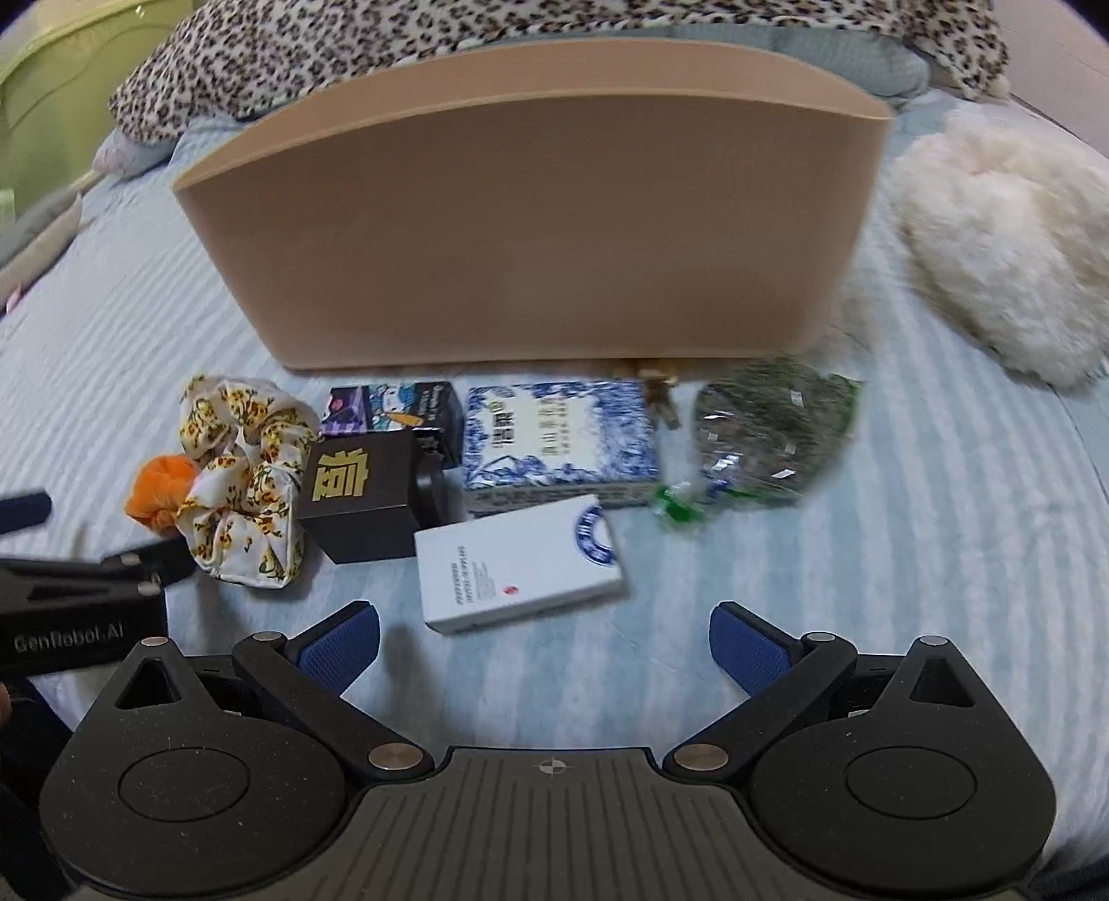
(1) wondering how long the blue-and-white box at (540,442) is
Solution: Lengthwise, the blue-and-white box at (540,442) comes in at around 6.2 cm.
